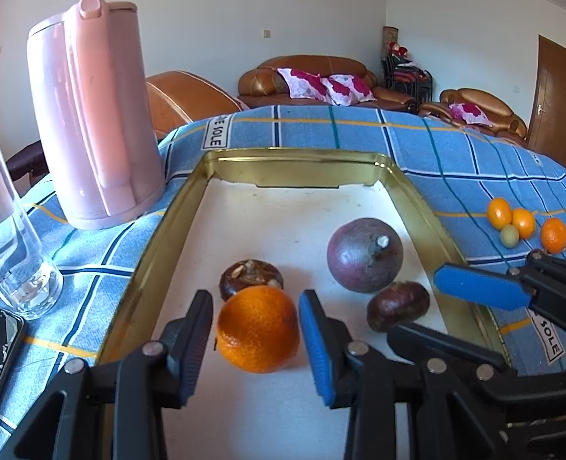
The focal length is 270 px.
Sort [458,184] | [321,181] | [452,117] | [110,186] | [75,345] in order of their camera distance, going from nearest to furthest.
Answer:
[75,345], [110,186], [321,181], [458,184], [452,117]

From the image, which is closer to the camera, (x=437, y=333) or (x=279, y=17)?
(x=437, y=333)

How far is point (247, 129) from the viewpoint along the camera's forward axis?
0.332 metres

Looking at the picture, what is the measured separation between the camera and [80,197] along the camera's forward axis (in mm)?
213

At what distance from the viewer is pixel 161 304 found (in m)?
0.161

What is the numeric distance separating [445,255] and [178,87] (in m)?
1.257

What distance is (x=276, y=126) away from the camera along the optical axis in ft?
1.109

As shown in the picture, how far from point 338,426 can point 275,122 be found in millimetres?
338

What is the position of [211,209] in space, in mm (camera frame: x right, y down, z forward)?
(-69, -20, 255)

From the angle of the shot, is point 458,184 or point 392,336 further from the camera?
point 458,184

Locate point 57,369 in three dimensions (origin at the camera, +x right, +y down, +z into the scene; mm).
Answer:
(-146, 94, 113)

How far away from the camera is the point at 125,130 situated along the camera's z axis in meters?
0.209

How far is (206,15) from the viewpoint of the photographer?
1.803 m

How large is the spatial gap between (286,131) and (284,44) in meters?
2.862

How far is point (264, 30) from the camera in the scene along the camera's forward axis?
2.240 m

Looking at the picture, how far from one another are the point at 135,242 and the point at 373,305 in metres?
0.200

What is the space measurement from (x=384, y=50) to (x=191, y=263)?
4.626 m

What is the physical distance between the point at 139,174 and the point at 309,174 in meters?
0.181

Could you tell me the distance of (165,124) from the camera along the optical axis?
3.624 feet

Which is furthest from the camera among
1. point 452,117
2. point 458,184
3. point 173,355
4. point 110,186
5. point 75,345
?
point 452,117

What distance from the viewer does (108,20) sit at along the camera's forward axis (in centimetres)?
11.0

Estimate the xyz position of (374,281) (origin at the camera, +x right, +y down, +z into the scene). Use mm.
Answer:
(58, 32, 161)
